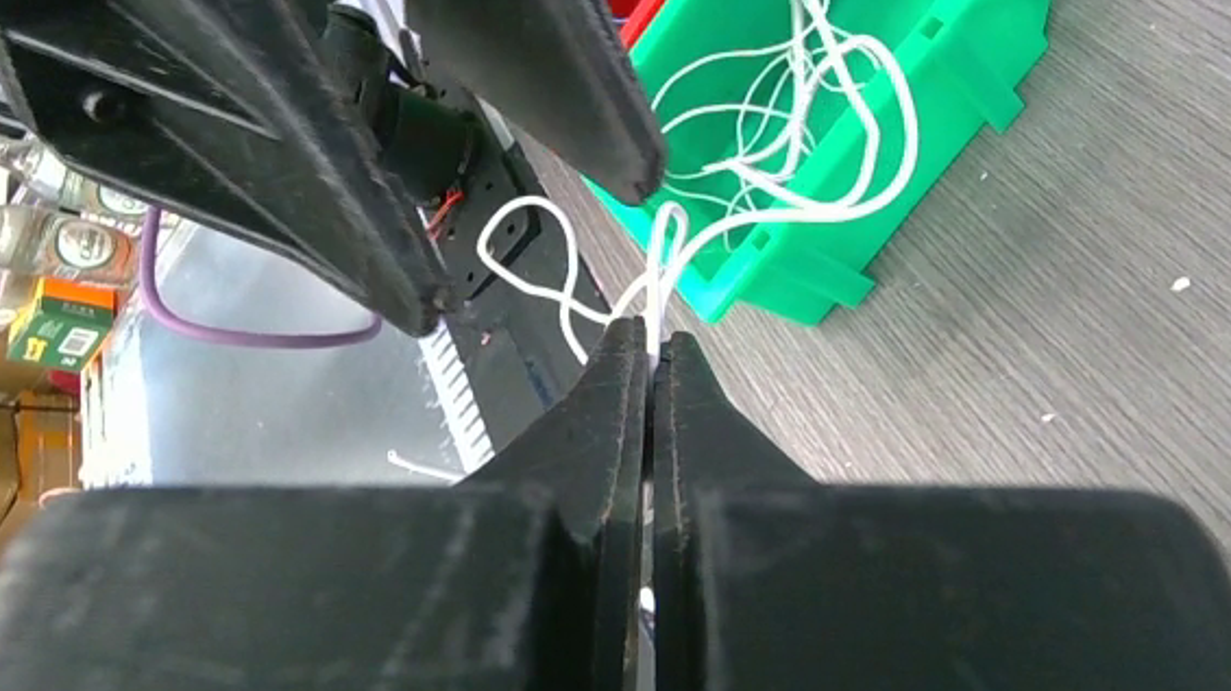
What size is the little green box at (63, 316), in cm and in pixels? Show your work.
Real span ≈ 9.3 cm
Endpoints: (52, 369), (71, 280)
Span in pixels = √((71 - 52)² + (369 - 280)²) = 91 px
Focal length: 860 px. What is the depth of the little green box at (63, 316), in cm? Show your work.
Depth = focal length × real span / span in pixels = 860 × 9.3 / 91 = 87.9 cm
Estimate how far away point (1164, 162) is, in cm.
29.0
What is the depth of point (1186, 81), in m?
0.293
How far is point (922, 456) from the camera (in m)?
0.316
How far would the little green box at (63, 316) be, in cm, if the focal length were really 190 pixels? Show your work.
Depth = focal length × real span / span in pixels = 190 × 9.3 / 91 = 19.4 cm
